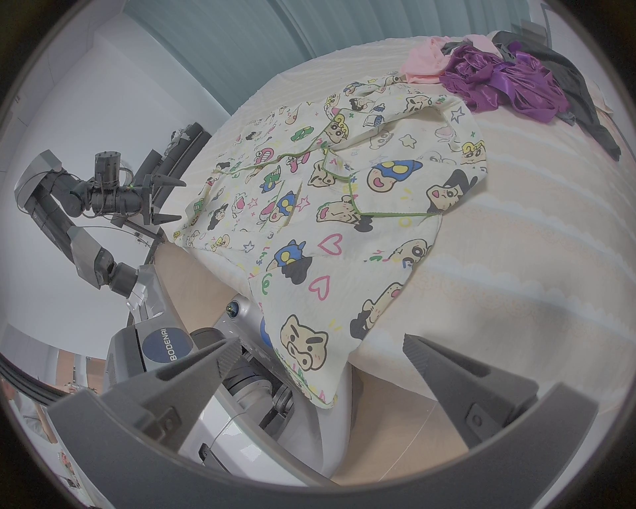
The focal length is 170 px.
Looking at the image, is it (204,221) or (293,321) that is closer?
(293,321)

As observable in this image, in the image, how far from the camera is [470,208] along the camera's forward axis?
0.126 m

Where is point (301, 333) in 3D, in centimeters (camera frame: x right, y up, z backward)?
(-1.3, -7.0, -14.3)

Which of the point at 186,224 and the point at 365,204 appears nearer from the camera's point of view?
the point at 365,204

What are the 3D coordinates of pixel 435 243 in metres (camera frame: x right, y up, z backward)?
(0.105, 0.010, -0.133)

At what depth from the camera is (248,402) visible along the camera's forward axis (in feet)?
0.678

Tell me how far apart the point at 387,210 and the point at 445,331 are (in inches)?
4.59

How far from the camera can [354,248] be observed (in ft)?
0.503

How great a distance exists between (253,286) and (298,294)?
0.216ft

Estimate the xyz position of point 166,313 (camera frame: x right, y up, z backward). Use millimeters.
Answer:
(-268, -106, -235)

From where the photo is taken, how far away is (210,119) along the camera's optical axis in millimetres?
1737

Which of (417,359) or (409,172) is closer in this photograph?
(417,359)

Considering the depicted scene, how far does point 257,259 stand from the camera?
20.3cm

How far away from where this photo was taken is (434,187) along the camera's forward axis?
0.131 meters

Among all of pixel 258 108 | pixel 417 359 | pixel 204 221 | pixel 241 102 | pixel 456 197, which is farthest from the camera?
pixel 241 102

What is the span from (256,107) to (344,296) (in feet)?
3.006

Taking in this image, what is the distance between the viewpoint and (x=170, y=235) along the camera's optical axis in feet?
1.636

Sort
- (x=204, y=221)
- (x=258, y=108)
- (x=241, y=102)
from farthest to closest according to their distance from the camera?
(x=241, y=102) → (x=258, y=108) → (x=204, y=221)

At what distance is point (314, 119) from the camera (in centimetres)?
28.6

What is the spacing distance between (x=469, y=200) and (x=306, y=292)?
0.602 ft

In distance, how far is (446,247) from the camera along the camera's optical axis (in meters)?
0.127

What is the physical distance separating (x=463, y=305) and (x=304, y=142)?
0.309 meters

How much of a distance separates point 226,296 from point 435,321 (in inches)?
38.99
